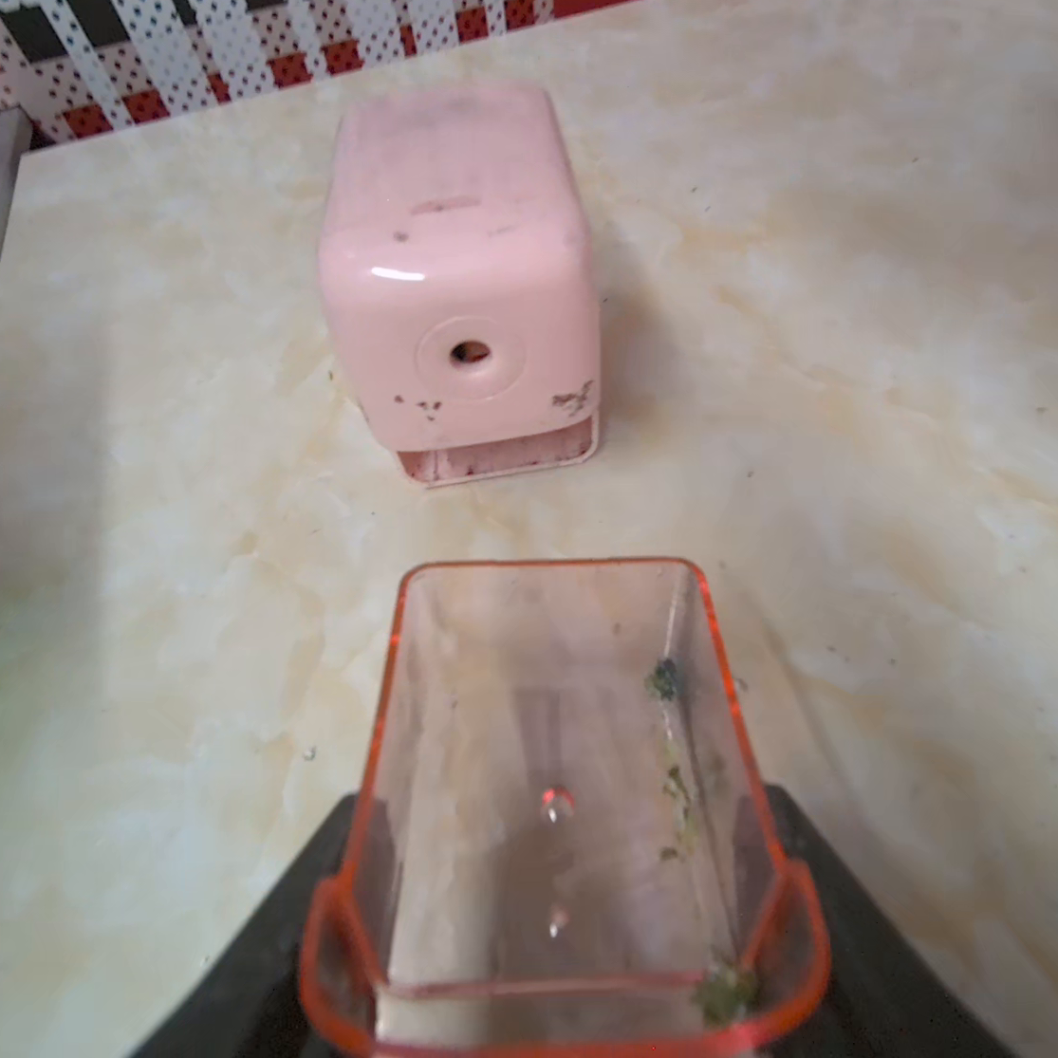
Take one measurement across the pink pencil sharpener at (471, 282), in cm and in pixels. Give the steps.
Real span ≈ 5.2 cm
Edge pixels: (322, 304), (591, 265)
Apparent span = √((591 − 322)² + (304 − 265)²) = 272 px
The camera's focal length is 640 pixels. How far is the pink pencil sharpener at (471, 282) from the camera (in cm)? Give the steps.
Distance = focal length × real span ÷ apparent span = 640 × 5.2 ÷ 272 = 12.2 cm
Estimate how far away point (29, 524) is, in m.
0.186
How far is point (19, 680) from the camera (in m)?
0.159
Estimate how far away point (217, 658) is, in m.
0.159
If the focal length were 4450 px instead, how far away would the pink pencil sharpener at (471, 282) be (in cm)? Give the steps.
Distance = focal length × real span ÷ apparent span = 4450 × 5.2 ÷ 272 = 85.1 cm
